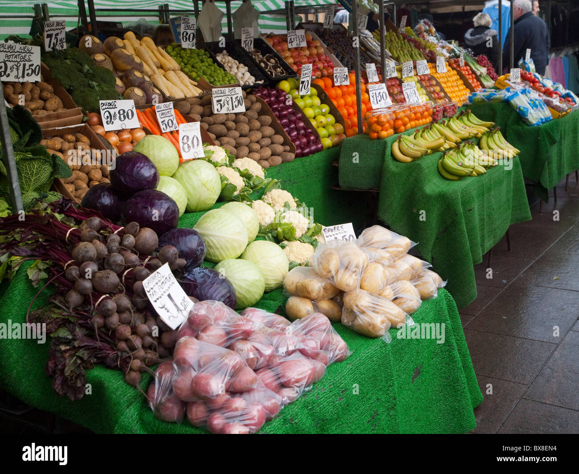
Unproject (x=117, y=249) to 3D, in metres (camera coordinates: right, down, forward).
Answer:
(-0.59, 0.04, 1.86)

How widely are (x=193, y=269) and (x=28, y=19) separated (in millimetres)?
7178

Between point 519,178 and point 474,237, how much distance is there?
135 cm

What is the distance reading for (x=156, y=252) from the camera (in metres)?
2.02

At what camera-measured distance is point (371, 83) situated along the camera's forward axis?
5.63 metres

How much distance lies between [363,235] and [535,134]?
12.4 feet

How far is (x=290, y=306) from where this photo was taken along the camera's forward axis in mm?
2137

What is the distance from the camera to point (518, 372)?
10.0ft

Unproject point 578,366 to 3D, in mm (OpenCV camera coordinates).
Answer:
(1639, 738, 3062)

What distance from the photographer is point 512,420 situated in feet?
8.69

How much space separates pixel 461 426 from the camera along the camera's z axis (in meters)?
2.44

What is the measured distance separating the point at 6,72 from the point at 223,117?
1.47m

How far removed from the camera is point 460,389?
7.91 feet

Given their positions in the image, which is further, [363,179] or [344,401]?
[363,179]

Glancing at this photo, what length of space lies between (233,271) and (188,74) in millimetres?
2883

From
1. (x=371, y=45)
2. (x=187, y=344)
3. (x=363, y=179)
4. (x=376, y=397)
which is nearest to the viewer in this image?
(x=187, y=344)

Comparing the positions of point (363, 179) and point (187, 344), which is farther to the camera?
point (363, 179)

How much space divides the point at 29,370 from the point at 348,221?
345cm

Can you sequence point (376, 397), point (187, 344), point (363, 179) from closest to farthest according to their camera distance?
point (187, 344)
point (376, 397)
point (363, 179)

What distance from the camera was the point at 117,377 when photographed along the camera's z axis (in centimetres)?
171

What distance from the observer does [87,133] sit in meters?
3.38

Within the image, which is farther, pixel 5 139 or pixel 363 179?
pixel 363 179

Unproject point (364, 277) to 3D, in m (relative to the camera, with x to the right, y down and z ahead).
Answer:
(0.30, 0.16, 2.16)
